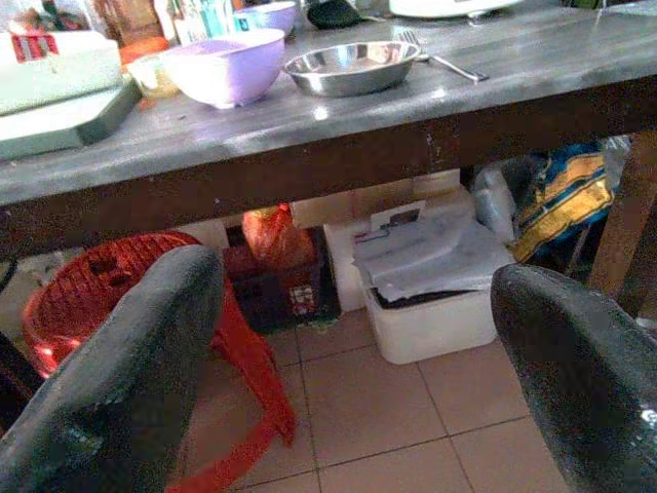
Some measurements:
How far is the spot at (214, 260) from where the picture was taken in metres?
approximately 0.092 meters
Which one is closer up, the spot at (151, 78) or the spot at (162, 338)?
the spot at (162, 338)
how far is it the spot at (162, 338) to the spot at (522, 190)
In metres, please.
approximately 1.196 meters
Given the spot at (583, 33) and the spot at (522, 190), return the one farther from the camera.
the spot at (522, 190)
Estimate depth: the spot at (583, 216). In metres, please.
approximately 0.895 meters
